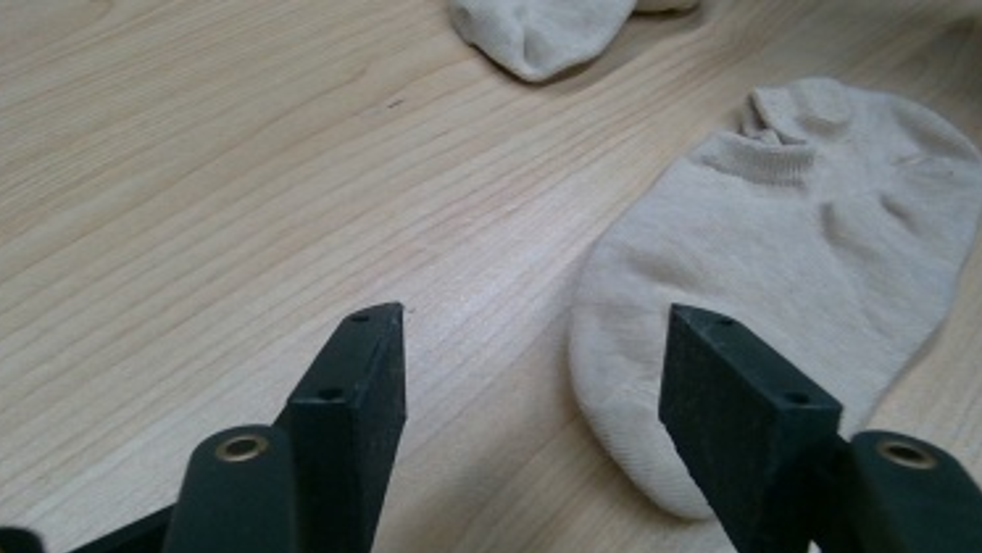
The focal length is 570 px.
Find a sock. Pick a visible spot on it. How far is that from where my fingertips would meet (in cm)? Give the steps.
Where the fingertips would meet: at (528, 354), depth ~ 11.4 cm
Sock: at (799, 230), depth ~ 16.9 cm
Ahead = object depth - fingertip depth = 16.9 - 11.4 = 5.5 cm
Right of the fingertips ~ 8.6 cm
Down from the fingertips ~ -3.3 cm
Total distance = sqrt(ahead**2 + right**2 + down**2) = sqrt(5.5**2 + 8.6**2 + (-3.3)**2) = 10.7 cm
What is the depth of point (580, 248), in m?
0.17
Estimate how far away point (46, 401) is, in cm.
13.5
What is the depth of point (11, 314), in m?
0.15
